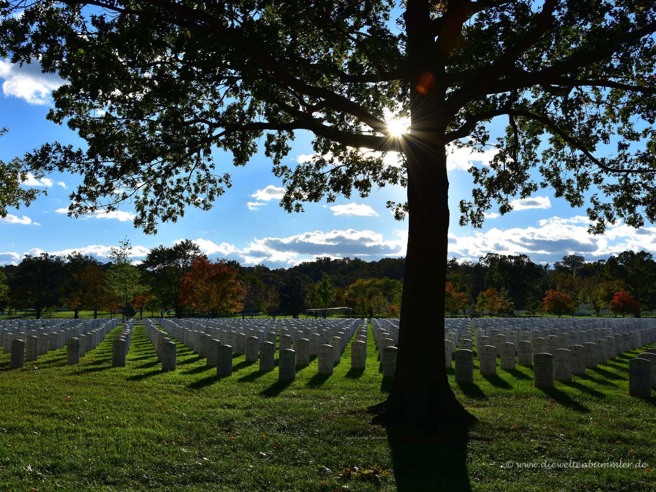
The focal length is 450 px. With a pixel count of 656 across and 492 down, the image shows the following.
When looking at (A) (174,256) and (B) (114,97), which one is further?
(A) (174,256)

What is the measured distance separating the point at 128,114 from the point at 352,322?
2462 centimetres

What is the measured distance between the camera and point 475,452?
20.2 feet

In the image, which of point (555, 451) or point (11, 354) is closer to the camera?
point (555, 451)

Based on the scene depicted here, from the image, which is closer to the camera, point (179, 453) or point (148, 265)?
point (179, 453)

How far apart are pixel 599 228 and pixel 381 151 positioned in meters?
5.73

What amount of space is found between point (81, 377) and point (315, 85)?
942cm

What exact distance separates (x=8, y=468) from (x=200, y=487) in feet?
7.90

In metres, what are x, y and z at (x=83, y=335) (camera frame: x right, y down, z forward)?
(-9.78, 3.57, 17.76)

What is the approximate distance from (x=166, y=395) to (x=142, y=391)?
2.48 ft

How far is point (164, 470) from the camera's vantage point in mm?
5307

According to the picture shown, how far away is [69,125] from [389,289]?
214 feet

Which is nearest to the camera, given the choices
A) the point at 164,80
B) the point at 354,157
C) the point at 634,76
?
the point at 164,80

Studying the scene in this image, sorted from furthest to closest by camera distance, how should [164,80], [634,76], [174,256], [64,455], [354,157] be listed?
[174,256], [354,157], [634,76], [164,80], [64,455]

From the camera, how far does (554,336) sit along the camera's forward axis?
16257mm

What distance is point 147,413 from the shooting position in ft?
25.9

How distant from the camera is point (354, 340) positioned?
14.5 metres

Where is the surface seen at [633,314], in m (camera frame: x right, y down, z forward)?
(41.79, 9.40, 63.24)

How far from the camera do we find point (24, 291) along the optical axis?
55492 millimetres

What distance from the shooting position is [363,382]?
1181cm

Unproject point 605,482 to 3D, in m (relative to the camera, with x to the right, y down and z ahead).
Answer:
(3.16, 2.70, 5.25)

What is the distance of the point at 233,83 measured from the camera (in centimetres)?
900

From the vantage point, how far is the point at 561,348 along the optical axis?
14167 millimetres
